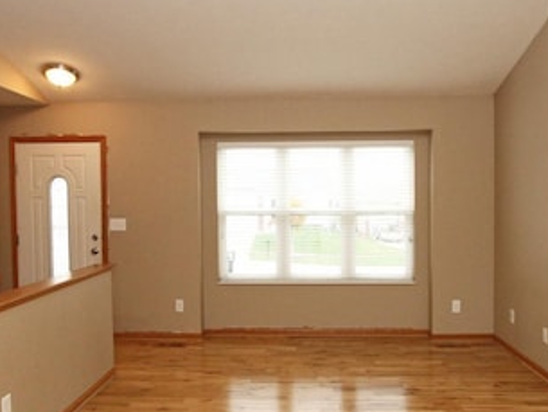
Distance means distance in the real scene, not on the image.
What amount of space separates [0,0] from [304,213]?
11.0 feet

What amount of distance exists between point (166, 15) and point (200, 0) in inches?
12.5

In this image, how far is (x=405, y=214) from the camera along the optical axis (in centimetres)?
607

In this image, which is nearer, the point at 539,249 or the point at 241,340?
the point at 539,249

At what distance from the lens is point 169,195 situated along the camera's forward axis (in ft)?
18.8

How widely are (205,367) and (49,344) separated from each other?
1.70m

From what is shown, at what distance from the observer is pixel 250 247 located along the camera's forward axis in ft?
19.9

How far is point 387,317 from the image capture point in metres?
5.99

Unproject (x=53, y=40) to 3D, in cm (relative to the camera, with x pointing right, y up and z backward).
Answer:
(-178, 132, -464)

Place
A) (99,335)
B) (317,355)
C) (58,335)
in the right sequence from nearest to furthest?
1. (58,335)
2. (99,335)
3. (317,355)

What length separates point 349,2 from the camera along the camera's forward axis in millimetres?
4276

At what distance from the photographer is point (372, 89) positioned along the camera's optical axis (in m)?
5.63

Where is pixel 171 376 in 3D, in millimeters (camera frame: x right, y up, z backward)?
(-811, -1347, -4496)

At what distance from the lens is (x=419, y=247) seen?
602cm

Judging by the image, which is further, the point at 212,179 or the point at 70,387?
the point at 212,179

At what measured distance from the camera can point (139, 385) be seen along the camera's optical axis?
4.25 m

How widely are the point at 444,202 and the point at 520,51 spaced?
1.50m

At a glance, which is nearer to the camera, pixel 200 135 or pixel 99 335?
pixel 99 335

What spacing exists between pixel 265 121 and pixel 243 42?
3.81 ft

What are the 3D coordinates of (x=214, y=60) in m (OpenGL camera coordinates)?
(-0.51, 1.23, -5.01)

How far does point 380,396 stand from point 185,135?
10.1 feet

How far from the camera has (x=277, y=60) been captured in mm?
5032

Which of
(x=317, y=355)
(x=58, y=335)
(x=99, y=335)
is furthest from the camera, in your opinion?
(x=317, y=355)
